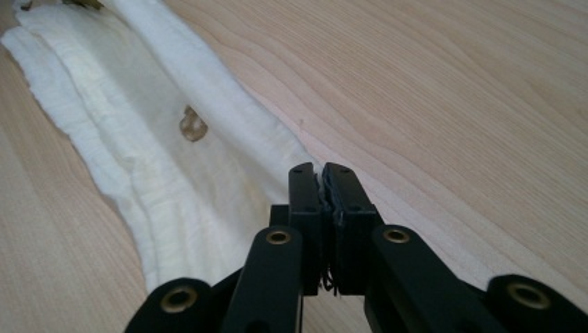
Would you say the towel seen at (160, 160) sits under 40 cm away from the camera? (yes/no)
Yes
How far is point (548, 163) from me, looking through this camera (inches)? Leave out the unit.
7
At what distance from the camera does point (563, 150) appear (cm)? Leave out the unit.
17
